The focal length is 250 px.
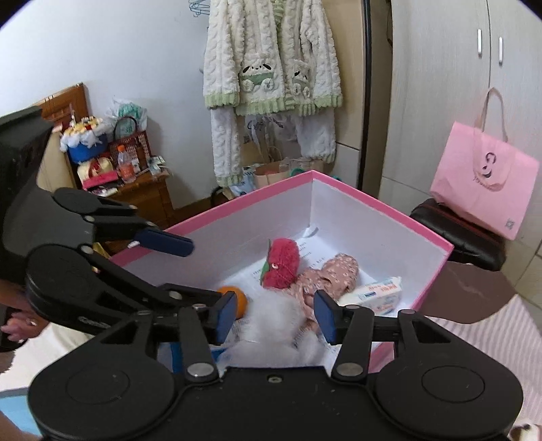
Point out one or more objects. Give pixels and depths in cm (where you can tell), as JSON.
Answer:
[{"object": "blurred orange ball", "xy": [241, 300]}, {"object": "pink box", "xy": [381, 207], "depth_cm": 26.1}, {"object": "blurred white fluffy toy", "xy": [271, 326]}, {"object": "red strawberry plush", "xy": [281, 263], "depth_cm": 28.8}, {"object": "crumpled pink floral cloth", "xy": [334, 271], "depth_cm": 26.1}]

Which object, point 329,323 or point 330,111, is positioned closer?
point 329,323

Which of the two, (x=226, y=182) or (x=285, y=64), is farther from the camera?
(x=226, y=182)

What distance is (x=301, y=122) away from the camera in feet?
3.514

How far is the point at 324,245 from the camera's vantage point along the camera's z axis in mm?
366

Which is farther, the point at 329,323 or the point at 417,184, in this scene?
the point at 417,184

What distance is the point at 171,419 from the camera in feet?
0.128

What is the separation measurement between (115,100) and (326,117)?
42.43 inches

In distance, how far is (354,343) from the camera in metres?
0.070

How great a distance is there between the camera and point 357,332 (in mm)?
77

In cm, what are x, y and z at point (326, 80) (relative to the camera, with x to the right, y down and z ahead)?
(20.6, -63.1, 84.3)

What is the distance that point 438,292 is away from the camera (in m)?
0.304

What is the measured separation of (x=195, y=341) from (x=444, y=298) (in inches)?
13.98

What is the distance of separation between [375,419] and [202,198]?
1.686 meters

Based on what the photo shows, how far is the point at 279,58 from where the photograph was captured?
75.1 cm

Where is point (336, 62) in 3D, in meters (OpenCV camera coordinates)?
(0.250, -0.713, 0.814)

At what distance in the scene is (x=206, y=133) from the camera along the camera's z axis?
4.606 feet

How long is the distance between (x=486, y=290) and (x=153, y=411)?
0.455 metres
